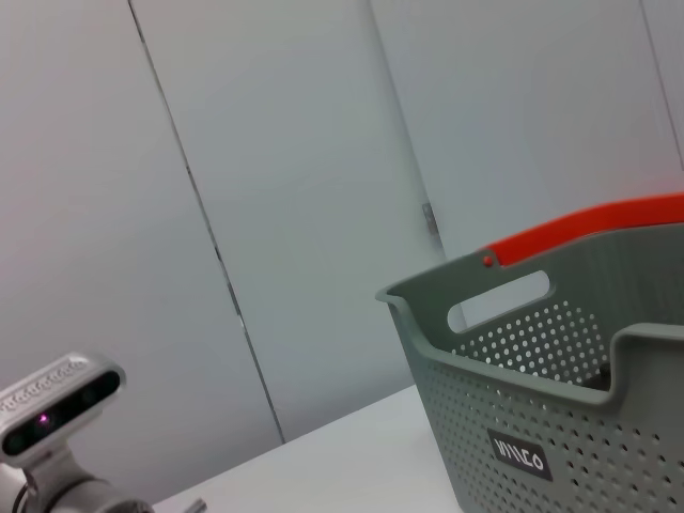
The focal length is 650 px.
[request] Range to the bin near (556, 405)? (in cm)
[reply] 33.3
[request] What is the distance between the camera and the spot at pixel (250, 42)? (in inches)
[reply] 34.3
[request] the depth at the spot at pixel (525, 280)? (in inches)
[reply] 31.2
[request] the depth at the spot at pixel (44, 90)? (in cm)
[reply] 81.9
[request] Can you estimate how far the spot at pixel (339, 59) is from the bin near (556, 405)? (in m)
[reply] 0.673
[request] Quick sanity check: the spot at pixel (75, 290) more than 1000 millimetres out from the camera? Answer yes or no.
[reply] No.
